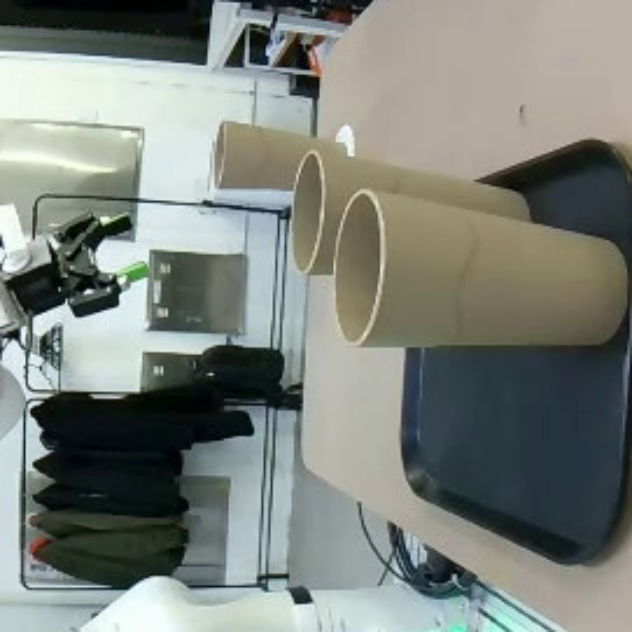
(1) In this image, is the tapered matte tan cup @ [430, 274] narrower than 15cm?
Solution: Yes
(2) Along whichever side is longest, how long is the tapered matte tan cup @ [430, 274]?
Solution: 17.1cm
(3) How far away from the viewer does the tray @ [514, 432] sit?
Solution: 60.2cm
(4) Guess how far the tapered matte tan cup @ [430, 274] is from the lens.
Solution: 42.0cm
